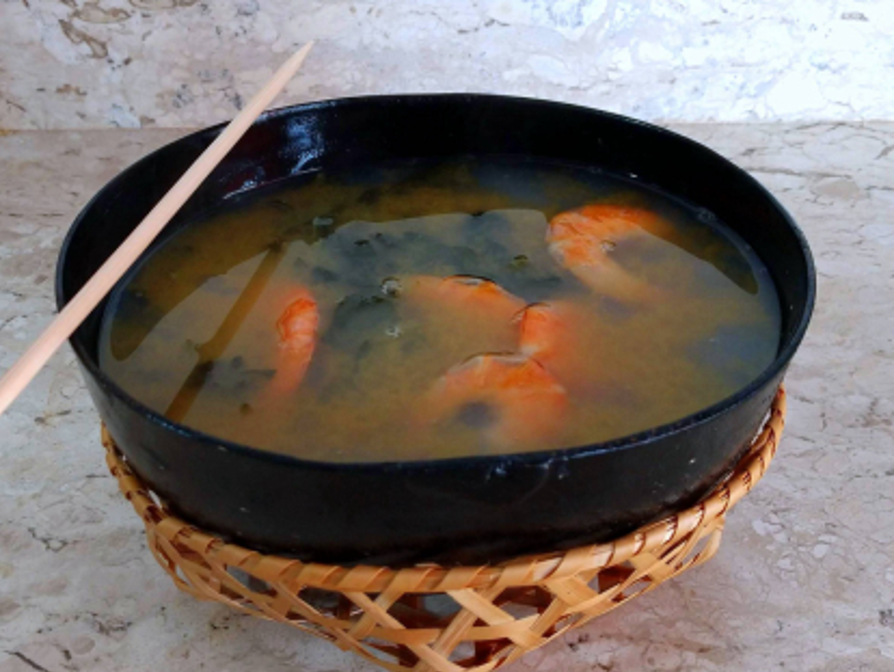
Looking at this photo, what's the depth of the bowl rim at pixel (456,463)? [millimetres] No need to be exact. Just the number. 389
How far does the black ceramic bowl lie from the point of view of this shot? [millimetres] No need to be exact. Just the number. 395
I'd like to know which is nearer the camera: the surface at (443,299) or the surface at (344,513). surface at (344,513)
Between the surface at (387,342) and the woven rim of basket at pixel (452,575), which is nearer the lens? woven rim of basket at pixel (452,575)
Please give distance of the black ceramic bowl at pixel (458,485) from the surface at (387,342). [millimetres] No need to be exact. Just the number. 107
